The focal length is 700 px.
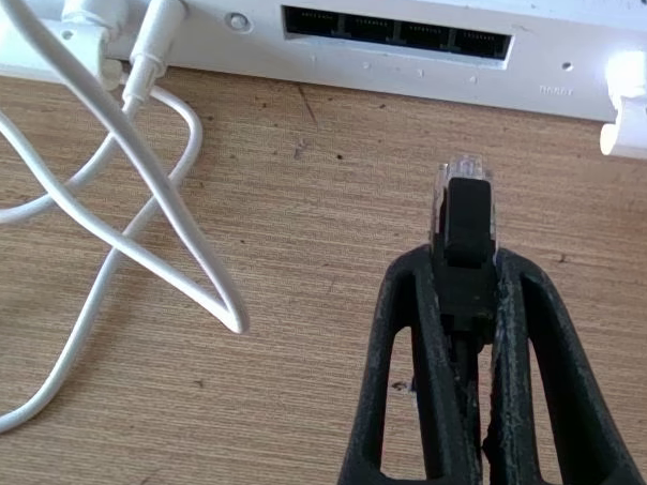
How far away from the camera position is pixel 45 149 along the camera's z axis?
192 millimetres

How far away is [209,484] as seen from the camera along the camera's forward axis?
15.1 cm

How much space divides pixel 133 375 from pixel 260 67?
8.7 cm

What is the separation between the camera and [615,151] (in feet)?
0.54

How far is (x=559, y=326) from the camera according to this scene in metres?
0.10

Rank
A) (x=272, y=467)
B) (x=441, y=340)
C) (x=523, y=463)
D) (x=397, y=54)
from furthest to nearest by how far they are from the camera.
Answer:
(x=397, y=54) → (x=272, y=467) → (x=441, y=340) → (x=523, y=463)

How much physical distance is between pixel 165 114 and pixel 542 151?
102mm

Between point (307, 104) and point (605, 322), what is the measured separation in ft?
0.32

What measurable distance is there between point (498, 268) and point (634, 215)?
0.270ft

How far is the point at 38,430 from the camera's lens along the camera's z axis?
0.16 meters

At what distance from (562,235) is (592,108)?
37 mm

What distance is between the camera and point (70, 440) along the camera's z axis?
0.516 feet

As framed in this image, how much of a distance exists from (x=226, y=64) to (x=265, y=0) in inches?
1.10

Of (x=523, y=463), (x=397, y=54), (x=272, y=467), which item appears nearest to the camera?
(x=523, y=463)

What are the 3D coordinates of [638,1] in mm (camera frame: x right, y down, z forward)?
(74, -56, 160)

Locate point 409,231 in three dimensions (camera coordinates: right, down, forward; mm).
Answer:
(22, -2, 177)

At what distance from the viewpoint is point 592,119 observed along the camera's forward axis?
0.19 metres

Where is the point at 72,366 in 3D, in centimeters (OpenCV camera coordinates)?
(-5.7, 2.9, 16.5)

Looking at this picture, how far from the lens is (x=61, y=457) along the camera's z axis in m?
0.16

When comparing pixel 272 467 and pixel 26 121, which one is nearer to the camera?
pixel 272 467

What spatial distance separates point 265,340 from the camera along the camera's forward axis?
0.541 feet

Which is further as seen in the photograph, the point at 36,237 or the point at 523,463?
the point at 36,237
